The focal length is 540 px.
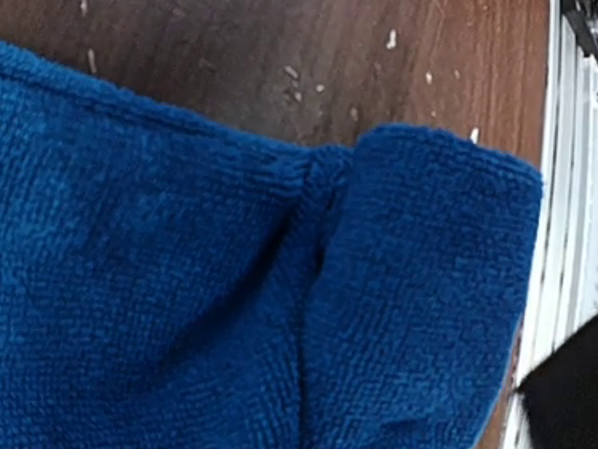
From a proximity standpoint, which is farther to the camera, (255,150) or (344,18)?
(344,18)

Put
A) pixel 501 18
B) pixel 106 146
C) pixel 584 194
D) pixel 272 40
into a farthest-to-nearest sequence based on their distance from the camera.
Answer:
pixel 584 194, pixel 501 18, pixel 272 40, pixel 106 146

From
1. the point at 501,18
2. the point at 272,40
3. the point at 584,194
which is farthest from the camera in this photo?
the point at 584,194

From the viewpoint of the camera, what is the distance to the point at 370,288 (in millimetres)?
74

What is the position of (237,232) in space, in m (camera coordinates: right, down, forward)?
(-0.009, 0.001, 0.081)

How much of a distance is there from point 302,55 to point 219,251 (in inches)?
2.23

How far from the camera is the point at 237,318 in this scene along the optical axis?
0.266 ft

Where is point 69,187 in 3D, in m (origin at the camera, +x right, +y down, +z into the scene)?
(-0.029, -0.005, 0.065)

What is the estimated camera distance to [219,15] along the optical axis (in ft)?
0.325

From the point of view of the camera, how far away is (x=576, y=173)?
268mm

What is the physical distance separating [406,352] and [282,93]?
0.205 feet

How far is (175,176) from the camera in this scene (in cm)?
7.4

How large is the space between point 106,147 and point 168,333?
28 mm

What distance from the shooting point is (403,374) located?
0.242 feet

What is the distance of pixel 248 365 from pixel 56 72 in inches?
1.94

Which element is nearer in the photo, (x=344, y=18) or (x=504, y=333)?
(x=504, y=333)

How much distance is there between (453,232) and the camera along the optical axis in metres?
0.074

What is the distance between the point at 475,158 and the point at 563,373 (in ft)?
0.107

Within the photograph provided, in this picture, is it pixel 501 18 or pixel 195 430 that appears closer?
pixel 195 430

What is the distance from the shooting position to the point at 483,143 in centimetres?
18.2

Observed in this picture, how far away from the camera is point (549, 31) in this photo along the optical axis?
0.807ft

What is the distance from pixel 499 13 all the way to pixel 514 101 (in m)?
0.038

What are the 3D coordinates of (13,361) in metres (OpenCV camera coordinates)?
(-0.036, 0.017, 0.060)
